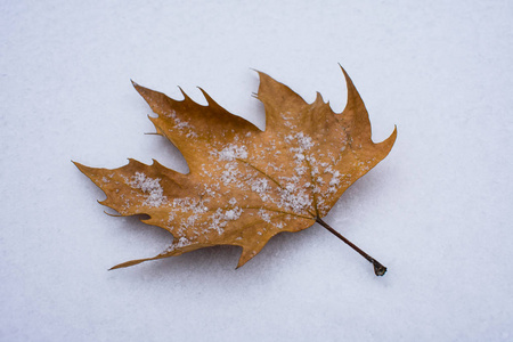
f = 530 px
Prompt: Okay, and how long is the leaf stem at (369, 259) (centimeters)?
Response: approximately 4.0 cm

